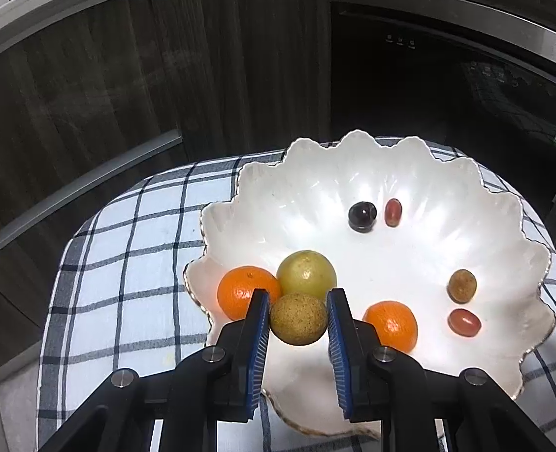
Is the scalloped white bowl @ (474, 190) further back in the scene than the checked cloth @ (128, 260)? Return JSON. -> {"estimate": false}
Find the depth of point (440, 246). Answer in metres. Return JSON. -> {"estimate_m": 0.268}
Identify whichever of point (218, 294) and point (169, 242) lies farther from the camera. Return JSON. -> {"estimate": "point (169, 242)"}
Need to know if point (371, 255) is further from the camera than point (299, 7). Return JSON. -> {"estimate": false}
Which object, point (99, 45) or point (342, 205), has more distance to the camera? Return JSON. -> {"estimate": "point (99, 45)"}
